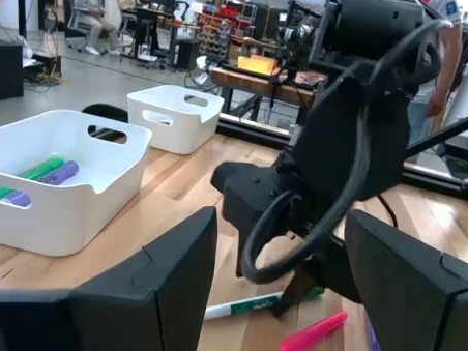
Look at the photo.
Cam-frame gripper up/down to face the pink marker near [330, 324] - down
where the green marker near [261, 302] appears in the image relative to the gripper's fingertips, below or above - below
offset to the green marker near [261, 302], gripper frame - left 1 centimeter, down 17 centimeters and forward 16 centimeters
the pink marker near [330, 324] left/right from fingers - right 6 centimeters
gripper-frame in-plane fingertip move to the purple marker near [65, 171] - left 26 centimeters and down 10 centimeters
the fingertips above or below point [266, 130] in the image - below
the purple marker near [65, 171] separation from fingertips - 41 centimeters
